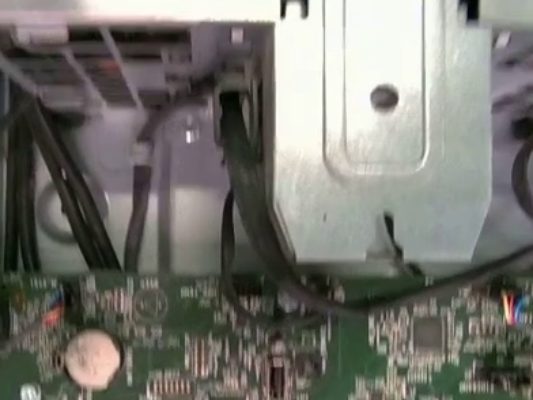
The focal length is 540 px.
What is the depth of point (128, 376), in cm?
19.8
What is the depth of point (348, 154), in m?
0.12
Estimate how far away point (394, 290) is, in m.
0.20
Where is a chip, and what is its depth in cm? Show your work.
Pixel: (428, 335)
Edge pixels: (428, 317), (428, 351)
Span in the image = 351 - 317 = 34 px
Actual span: about 1.3 cm
Depth = focal length * actual span / span in the image = 540 * 1.3 / 34 = 20.6 cm
